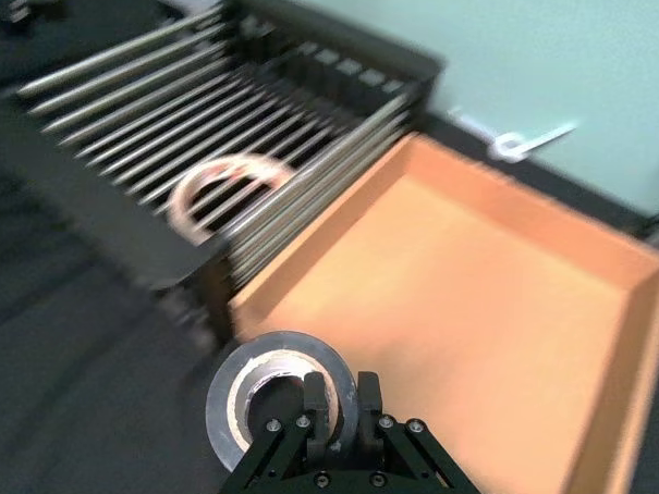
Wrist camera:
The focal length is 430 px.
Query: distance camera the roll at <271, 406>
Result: I'd estimate 23.6 cm.
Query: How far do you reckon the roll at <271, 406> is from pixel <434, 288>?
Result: Around 13.2 cm.
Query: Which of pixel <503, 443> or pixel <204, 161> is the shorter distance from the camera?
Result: pixel <503, 443>
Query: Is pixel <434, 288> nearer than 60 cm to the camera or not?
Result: yes
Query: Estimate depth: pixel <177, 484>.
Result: Close to 20.8 cm.
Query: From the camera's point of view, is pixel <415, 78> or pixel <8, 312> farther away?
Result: Pixel <415, 78> is more distant.
